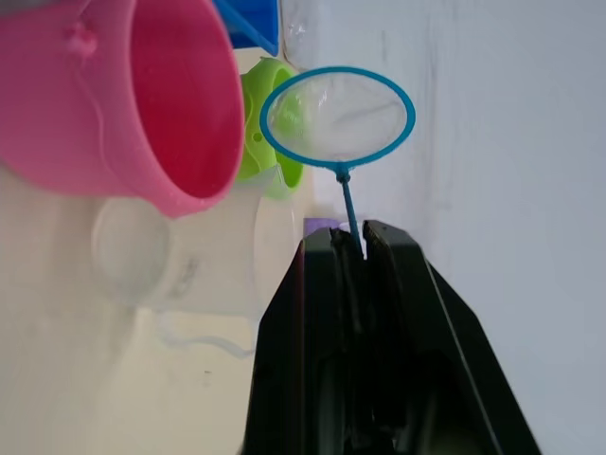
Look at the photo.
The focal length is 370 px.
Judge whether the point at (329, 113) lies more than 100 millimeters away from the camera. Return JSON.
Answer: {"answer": true}
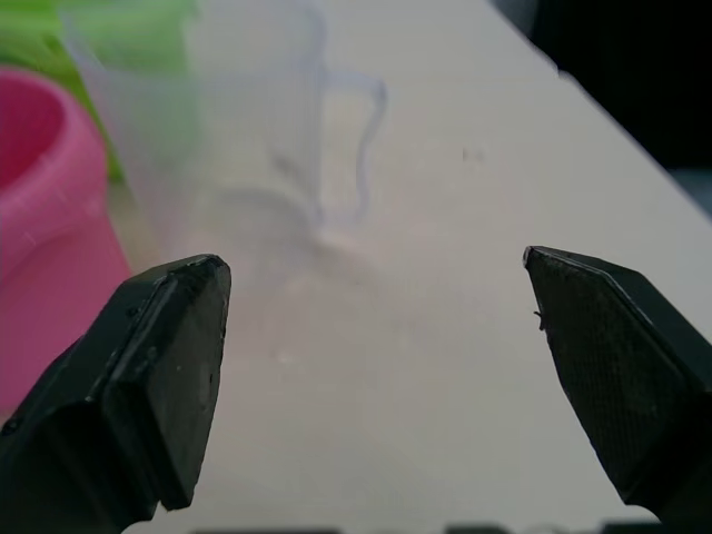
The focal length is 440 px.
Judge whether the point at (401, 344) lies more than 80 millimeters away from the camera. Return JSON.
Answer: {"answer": true}
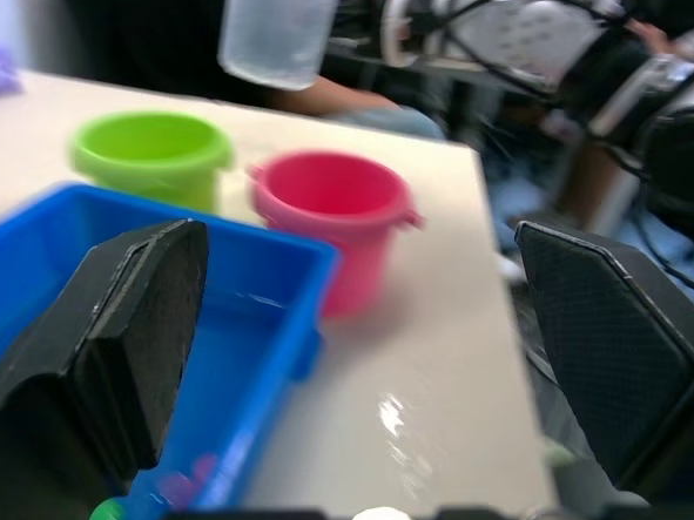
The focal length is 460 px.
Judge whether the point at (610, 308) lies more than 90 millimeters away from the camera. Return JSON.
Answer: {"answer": false}
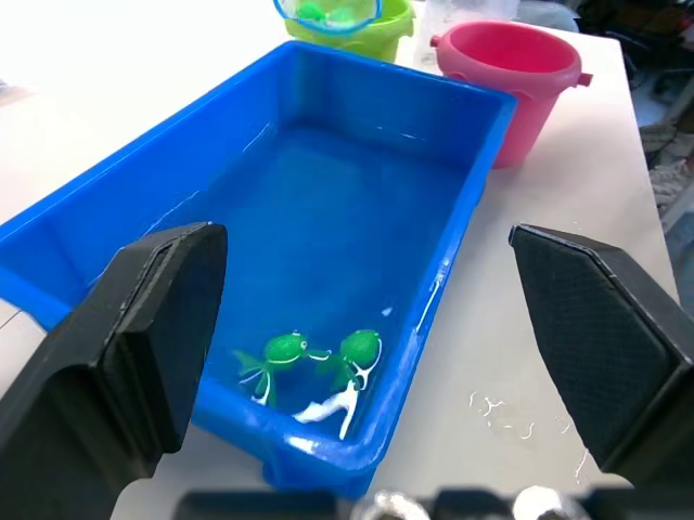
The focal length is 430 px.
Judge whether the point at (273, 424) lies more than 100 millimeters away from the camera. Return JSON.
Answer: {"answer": true}
